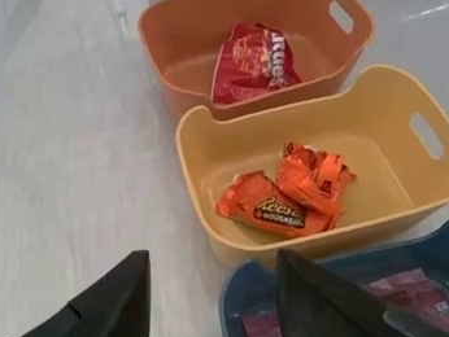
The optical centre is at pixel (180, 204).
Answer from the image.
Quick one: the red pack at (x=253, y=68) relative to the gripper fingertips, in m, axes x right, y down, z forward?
[0.047, -0.122, 0.216]
